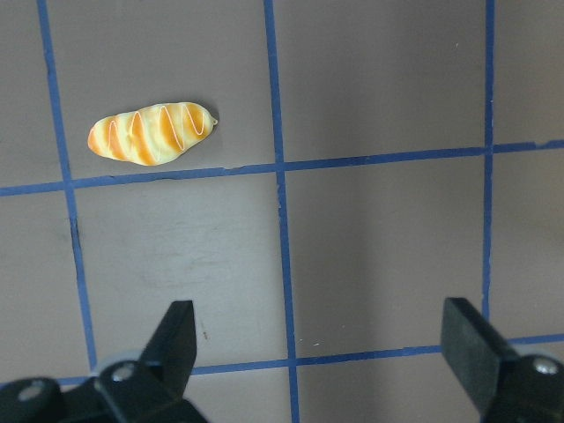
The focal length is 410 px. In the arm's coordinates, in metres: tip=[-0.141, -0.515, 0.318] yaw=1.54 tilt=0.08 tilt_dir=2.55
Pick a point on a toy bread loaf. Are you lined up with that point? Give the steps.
Toy bread loaf: pixel (152, 133)
Where the gripper would land: (293, 205)
Error right in the image ~ -0.145 m
Error up in the image ~ 0.083 m
Image right, in the arm's axes = (cos(yaw), sin(yaw)) = (cos(1.54), sin(1.54)) = (0.031, 1.000)
Image up, in the arm's axes = (-sin(yaw), cos(yaw)) = (-1.000, 0.031)
Move = error right * image right + error up * image up = -0.145 * (0.031, 1.000) + 0.083 * (-1.000, 0.031) = (-0.087, -0.142) m
New position = tip + move = (-0.141, -0.515) + (-0.087, -0.142) = (-0.228, -0.657) m
Length of the move = sqrt((-0.087)**2 + (-0.142)**2) = 0.167 m
Lined up (within 0.02 m)? 0.167 >= 0.02, so no
